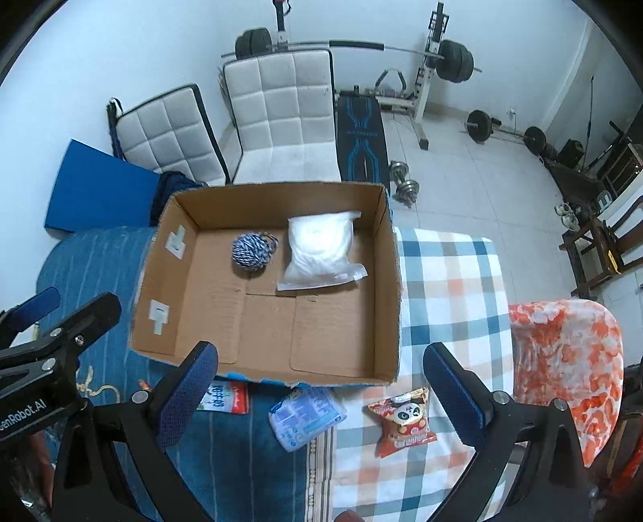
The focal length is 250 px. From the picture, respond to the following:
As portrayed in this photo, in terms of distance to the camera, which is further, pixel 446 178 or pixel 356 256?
pixel 446 178

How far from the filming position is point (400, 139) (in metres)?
1.509

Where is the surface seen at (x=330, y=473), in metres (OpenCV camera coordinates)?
(0.016, 0.289, 0.269)

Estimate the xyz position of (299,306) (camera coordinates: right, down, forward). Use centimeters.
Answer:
(-2.9, 5.0, 36.4)

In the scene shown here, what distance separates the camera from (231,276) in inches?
15.20

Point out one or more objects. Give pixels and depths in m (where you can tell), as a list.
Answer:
- blue-and-white yarn ball [252, 250]: 0.348 m
- panda snack bag [404, 420]: 0.260 m
- white-green-red packet [225, 397]: 0.294 m
- orange-white cloth [567, 361]
- blue-white tissue pack [305, 415]: 0.279 m
- checked cloth [446, 281]: 0.369 m

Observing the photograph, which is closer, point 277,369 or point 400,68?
point 277,369

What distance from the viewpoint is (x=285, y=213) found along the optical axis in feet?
1.236

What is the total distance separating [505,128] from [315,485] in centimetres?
275.8

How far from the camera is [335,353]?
33.6 cm

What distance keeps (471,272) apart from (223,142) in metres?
1.834

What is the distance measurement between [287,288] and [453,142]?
188.8cm

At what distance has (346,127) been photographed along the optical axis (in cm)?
130.9

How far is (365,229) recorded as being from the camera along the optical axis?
1.300ft

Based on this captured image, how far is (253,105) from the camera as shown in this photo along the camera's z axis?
750 mm

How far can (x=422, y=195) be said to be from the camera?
4.304 ft

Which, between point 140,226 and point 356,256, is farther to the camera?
point 140,226

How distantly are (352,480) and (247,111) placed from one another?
3.569 ft
